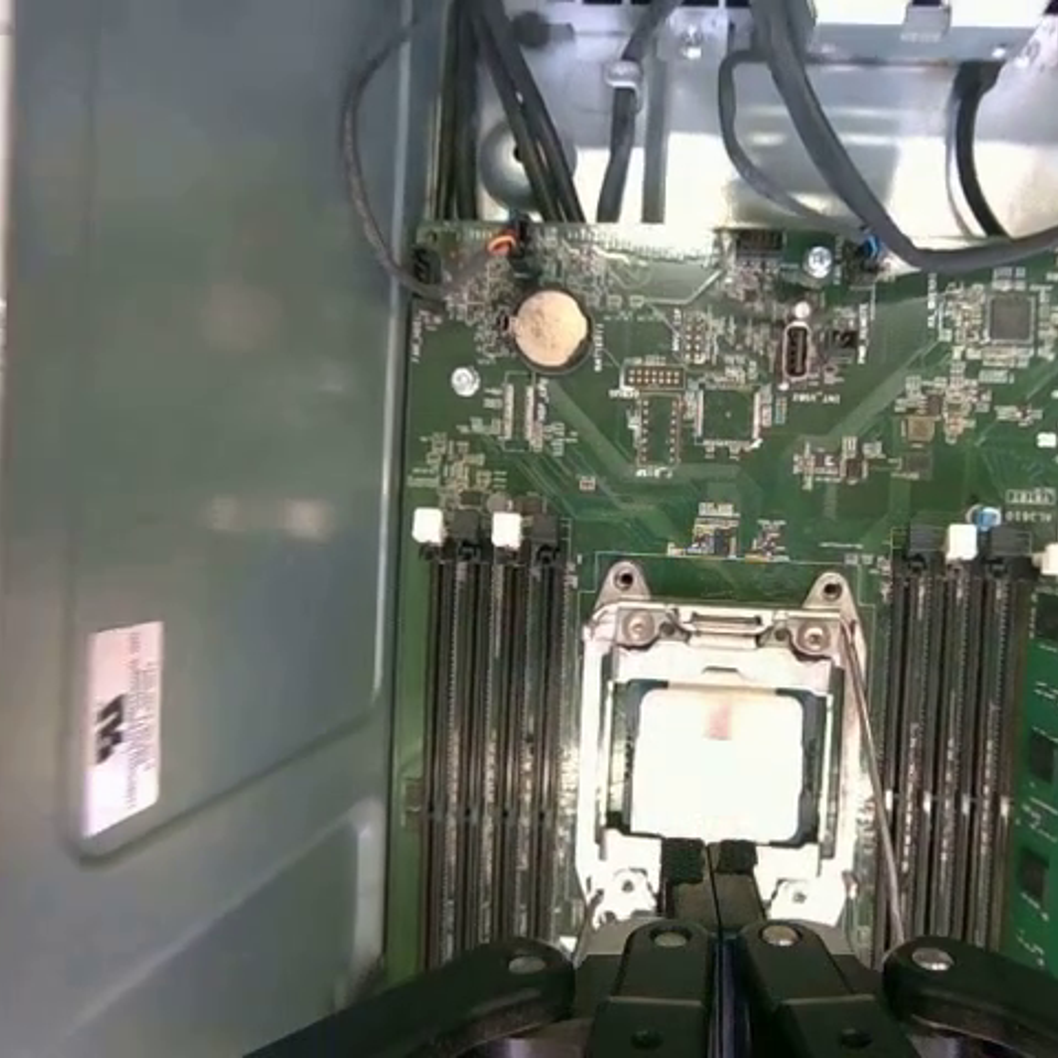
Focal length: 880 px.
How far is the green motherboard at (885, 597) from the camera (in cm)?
23.7
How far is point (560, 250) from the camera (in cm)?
23.8
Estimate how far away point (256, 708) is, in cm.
17.3
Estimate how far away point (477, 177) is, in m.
0.254
